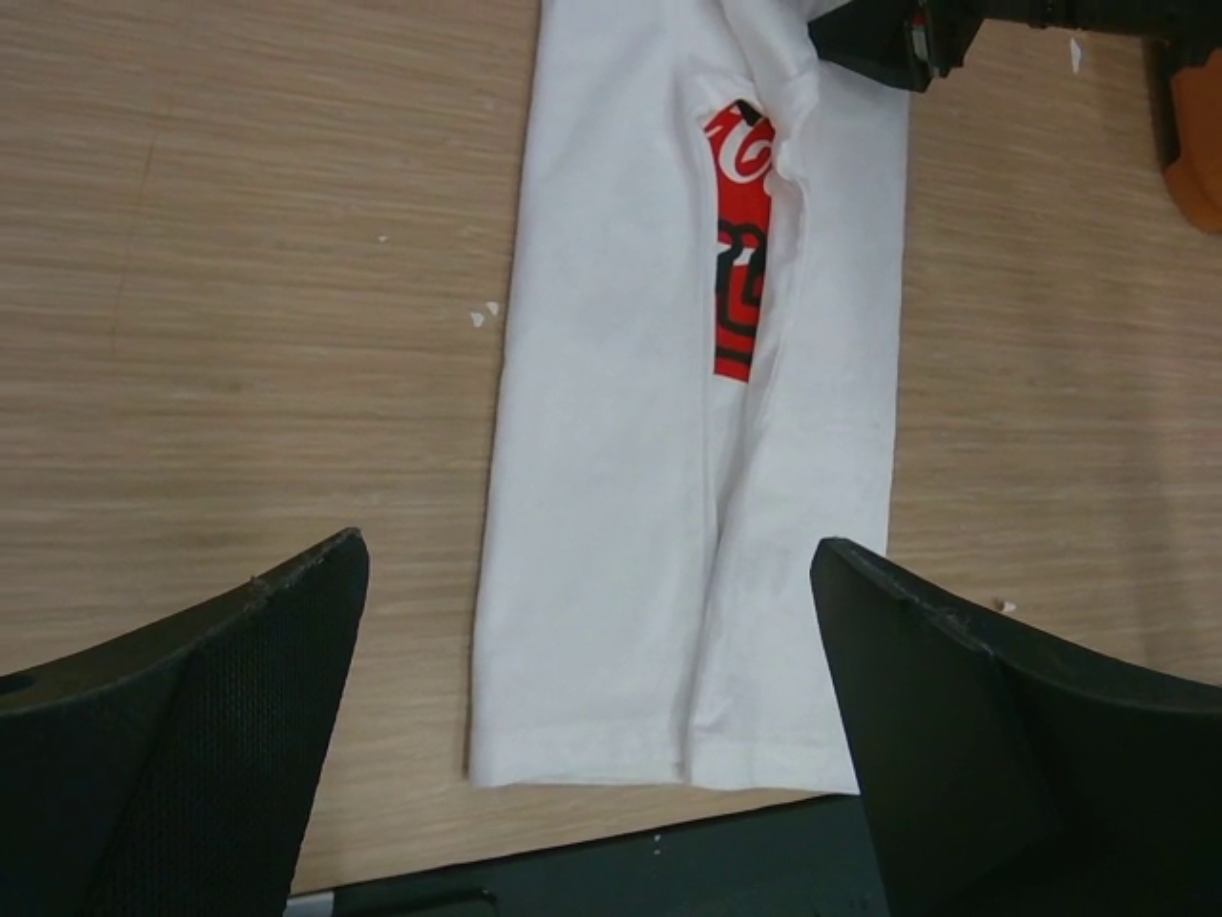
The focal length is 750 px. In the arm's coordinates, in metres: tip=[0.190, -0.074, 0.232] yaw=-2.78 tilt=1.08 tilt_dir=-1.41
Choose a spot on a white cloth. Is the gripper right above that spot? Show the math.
White cloth: pixel (669, 491)
Going straight down, the gripper lands at: (438, 573)
Offset right in the picture ≈ 0.119 m
Offset up in the picture ≈ 0.043 m
Picture right, in the arm's axes = (cos(yaw), sin(yaw)) = (cos(-2.78), sin(-2.78)) = (-0.935, -0.354)
Picture up, in the arm's axes = (-sin(yaw), cos(yaw)) = (0.354, -0.935)
Move = offset right × picture right + offset up × picture up = 0.119 × (-0.935, -0.354) + 0.043 × (0.354, -0.935) = (-0.096, -0.082) m
Target = tip + move = (0.190, -0.074) + (-0.096, -0.082) = (0.094, -0.156) m
Length of the move = √((-0.096)² + (-0.082)²) = 0.126 m
Lined up (within 0.02 m)? 0.126 ≥ 0.02, so no
